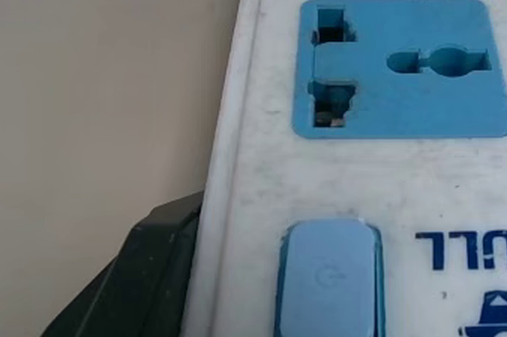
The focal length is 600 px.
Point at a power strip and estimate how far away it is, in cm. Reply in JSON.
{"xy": [416, 322], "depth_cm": 6.8}
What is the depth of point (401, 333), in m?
0.067
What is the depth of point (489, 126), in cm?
8.6
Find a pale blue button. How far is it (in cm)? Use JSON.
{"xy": [329, 274], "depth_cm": 6.9}
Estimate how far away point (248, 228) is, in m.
0.076
